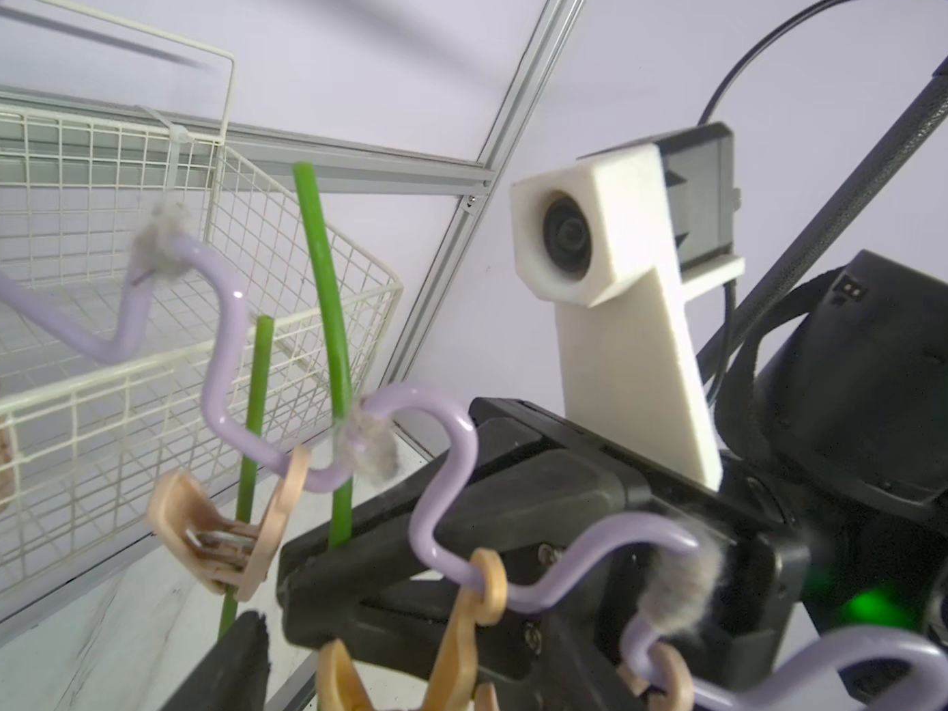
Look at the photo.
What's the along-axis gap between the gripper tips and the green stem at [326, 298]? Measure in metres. 0.034 metres
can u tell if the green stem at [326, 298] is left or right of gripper left
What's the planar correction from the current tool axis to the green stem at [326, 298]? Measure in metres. left: 0.018 metres, up: 0.057 metres
